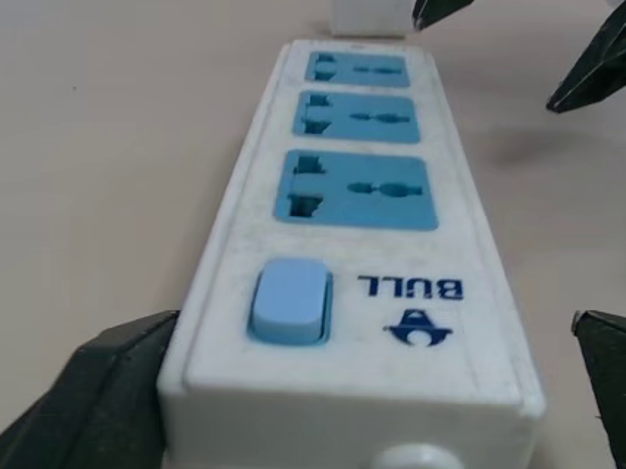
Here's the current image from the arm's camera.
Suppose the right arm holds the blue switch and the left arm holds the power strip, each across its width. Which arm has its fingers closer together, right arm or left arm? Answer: Right arm
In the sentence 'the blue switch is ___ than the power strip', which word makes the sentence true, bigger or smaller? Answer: Smaller
